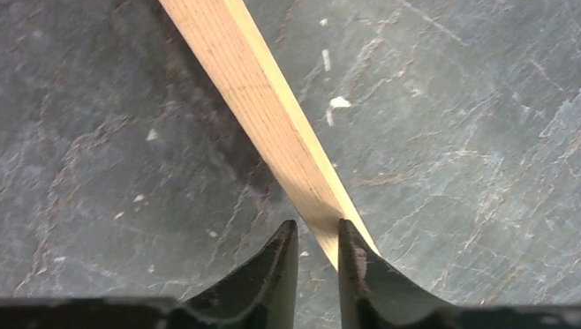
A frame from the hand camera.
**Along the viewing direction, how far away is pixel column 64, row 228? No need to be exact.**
The camera is 15 cm from pixel column 64, row 228.

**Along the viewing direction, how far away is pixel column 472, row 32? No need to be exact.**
The camera is 15 cm from pixel column 472, row 32.

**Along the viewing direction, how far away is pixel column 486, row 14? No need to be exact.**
The camera is 14 cm from pixel column 486, row 14.

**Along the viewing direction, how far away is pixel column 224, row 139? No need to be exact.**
The camera is 15 cm from pixel column 224, row 139.

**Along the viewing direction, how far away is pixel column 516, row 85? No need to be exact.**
The camera is 16 cm from pixel column 516, row 85.

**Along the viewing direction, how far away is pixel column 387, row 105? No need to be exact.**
The camera is 15 cm from pixel column 387, row 105.

